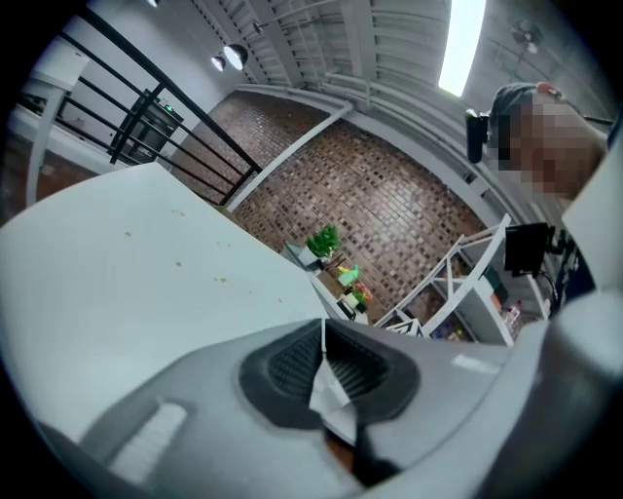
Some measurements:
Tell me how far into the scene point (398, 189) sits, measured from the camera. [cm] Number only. 134.7
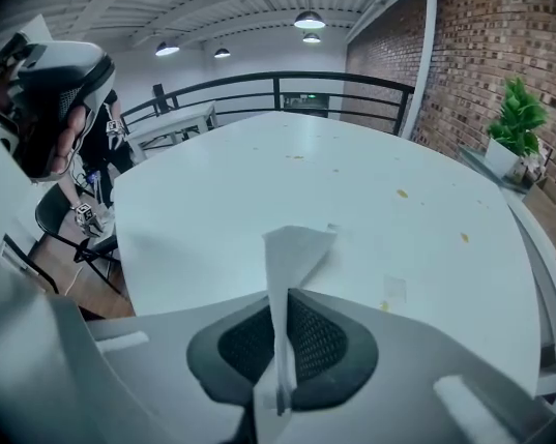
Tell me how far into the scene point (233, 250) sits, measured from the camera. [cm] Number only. 13.9
